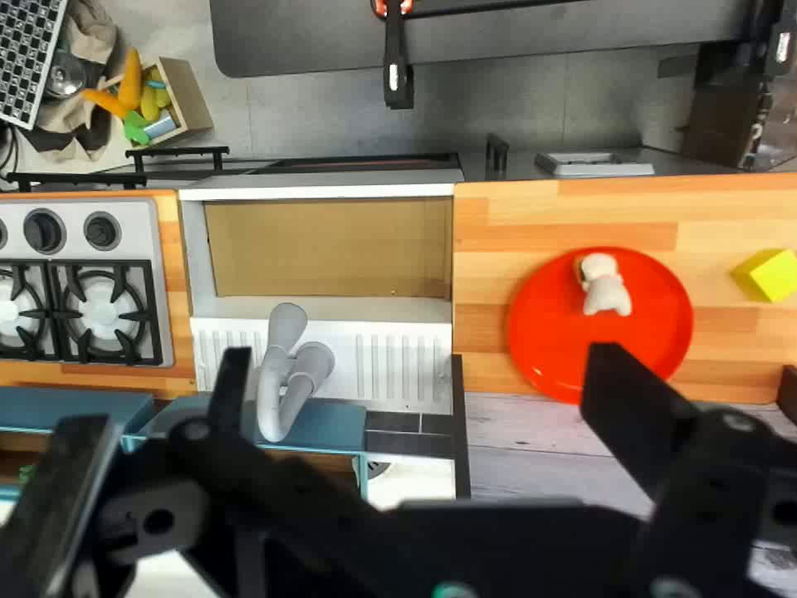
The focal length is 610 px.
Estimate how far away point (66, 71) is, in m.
1.222
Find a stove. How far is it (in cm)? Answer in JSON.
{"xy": [134, 224], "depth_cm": 74.7}
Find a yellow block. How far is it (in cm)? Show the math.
Pixel: (772, 275)
Edge pixels: (757, 252), (785, 298)
Size in pixels = sqrt((785 - 757)^2 + (298 - 252)^2) = 54 px
Actual size ≈ 5.2 cm
Distance from the camera = focal length * actual size / size in pixels = 610 * 5.2 / 54 = 58.7 cm
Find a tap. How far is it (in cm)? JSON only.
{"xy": [270, 398], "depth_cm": 51.9}
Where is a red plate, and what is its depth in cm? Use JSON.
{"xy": [550, 331], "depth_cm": 67.1}
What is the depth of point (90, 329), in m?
0.811
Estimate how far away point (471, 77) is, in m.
1.182
